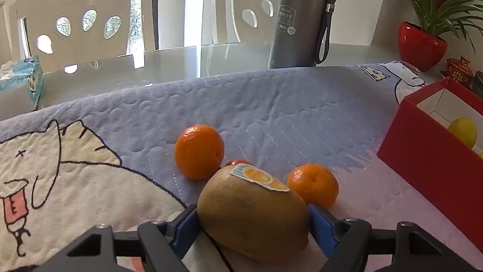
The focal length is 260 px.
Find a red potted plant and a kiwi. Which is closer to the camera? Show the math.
Red potted plant: at (444, 5), depth ≈ 43.8 cm
Kiwi: at (258, 222), depth ≈ 11.8 cm
Comparison: 11.8 < 43.8
Closer: kiwi
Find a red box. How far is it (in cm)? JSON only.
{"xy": [430, 158], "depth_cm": 18.3}
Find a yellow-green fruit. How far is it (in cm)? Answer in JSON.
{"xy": [463, 128], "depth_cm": 24.0}
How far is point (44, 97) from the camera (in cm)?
28.7
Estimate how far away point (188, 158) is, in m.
0.172
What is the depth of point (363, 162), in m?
0.224
